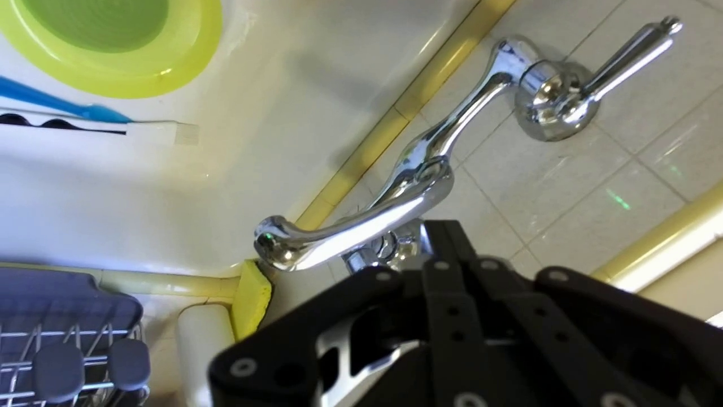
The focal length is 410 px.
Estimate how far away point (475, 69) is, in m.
0.44
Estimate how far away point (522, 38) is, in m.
0.31
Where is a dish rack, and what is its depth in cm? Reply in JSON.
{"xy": [74, 349], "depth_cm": 40.2}
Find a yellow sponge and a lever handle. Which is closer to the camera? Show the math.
Yellow sponge: at (252, 297), depth ≈ 57.5 cm
Lever handle: at (651, 40), depth ≈ 24.9 cm
Depths: 24.9 < 57.5
Closer to the camera: lever handle
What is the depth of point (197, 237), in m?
0.60
